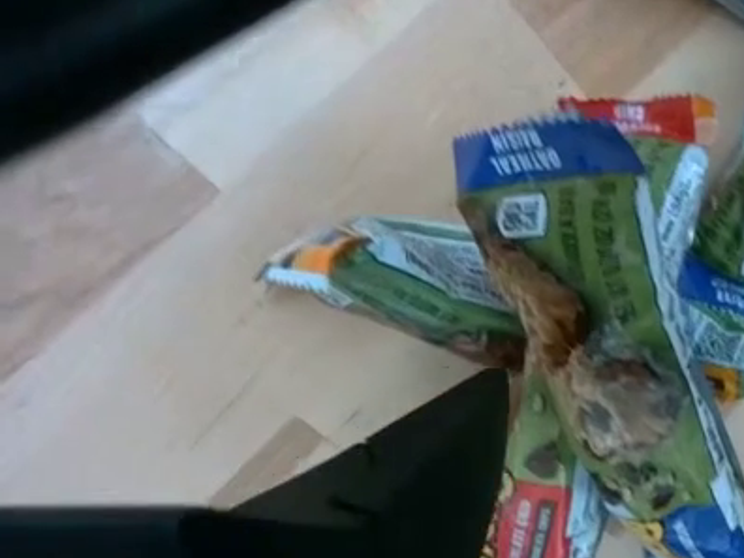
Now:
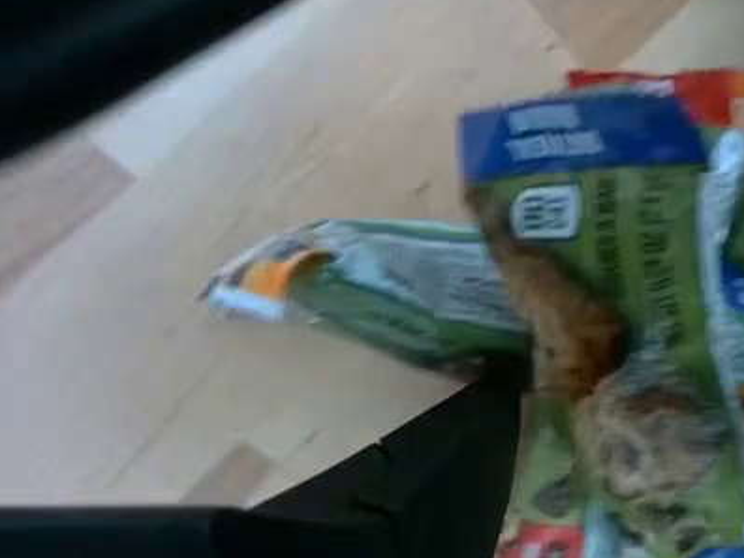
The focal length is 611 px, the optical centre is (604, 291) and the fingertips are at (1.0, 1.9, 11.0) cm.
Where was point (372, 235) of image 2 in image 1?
[398, 231]
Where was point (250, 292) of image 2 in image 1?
[300, 270]
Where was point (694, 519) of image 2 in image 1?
[663, 478]
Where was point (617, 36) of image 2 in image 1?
[617, 74]
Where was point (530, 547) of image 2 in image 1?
[523, 504]
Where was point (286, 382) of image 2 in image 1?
[332, 364]
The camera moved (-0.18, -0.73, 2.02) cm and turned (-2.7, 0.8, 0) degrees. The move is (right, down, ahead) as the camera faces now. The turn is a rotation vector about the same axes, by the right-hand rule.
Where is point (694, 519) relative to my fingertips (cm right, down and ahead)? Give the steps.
In image 1: (663, 478)
Lens distortion: small
With the camera's turn undone = (663, 478) rotated by (2.7, -0.8, 0) degrees = (654, 447)
Disparity in y = 447 - 519 = -72 px
Pixels from centre = 447 - 291 = 156 px
Depth = (focal length * move down - pixels from centre * move ahead) / disparity = (611 * (-0.73) - 156 * 2.02) / (-72) = (-446.03 - 315.12) / (-72) = -761.15 / (-72) = 10.6 cm
Right of the camera = (x - centre x) * depth / focal length = (694 - 604) * 10.6 / 611 = 1.6 cm
Down from the camera = (y - centre y) * depth / focal length = (519 - 291) * 10.6 / 611 = 4.0 cm
Offset = (right, down, depth) - fingertips = (1.6, 4.0, 10.6) - (1.0, 1.9, 11.0) = (0.6, 2.1, -0.4) cm
Between the fingers? no
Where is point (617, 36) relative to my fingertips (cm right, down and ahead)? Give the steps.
In image 1: (617, 74)
Lens distortion: small
With the camera's turn undone = (617, 74) rotated by (2.7, -0.8, 0) degrees = (609, 41)
Disparity in x = 609 - 617 = -8 px, too small to triangulate
Depth: about 12.4 cm
Right of the camera = (x - centre x) * depth / focal length = (617 - 604) * 12.4 / 611 = 0.3 cm
Down from the camera = (y - centre y) * depth / focal length = (36 - 291) * 12.4 / 611 = -5.2 cm
Offset = (right, down, depth) - fingertips = (0.3, -5.2, 12.4) - (1.0, 1.9, 11.0) = (-0.7, -7.1, 1.4) cm
Between the fingers? no
